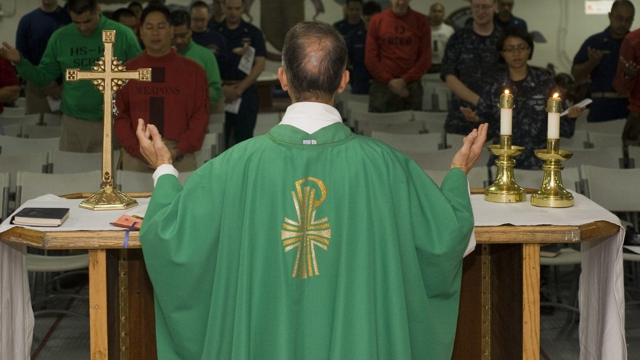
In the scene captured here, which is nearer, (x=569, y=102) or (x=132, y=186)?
(x=132, y=186)

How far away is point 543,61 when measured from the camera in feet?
84.3

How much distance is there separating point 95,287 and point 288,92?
4.03 feet

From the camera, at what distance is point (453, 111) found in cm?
1255

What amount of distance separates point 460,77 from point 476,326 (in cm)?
584

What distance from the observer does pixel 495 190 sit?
6500 mm

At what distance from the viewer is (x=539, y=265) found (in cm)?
573

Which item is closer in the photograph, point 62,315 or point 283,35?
point 62,315

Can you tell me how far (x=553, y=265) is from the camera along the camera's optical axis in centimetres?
982

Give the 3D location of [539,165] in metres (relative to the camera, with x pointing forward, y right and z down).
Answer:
(9.83, 1.29, -0.08)

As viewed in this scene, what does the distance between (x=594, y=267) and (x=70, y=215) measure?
77.5 inches

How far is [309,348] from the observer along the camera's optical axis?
15.4 ft

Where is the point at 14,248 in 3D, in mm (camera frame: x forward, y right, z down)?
(6023, -1103, 248)

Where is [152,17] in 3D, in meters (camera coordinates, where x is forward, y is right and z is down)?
(9.68, -0.97, -0.94)

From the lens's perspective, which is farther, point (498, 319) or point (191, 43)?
point (191, 43)

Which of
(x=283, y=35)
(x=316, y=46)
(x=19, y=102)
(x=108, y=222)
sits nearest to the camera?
(x=316, y=46)

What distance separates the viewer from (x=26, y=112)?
1594cm

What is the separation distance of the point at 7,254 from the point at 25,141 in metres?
5.98

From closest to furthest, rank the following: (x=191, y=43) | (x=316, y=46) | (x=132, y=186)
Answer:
(x=316, y=46) < (x=132, y=186) < (x=191, y=43)

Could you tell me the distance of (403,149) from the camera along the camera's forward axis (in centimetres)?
1157

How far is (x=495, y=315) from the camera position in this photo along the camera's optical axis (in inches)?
261

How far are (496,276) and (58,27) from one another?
863cm

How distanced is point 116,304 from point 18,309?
1.26 ft
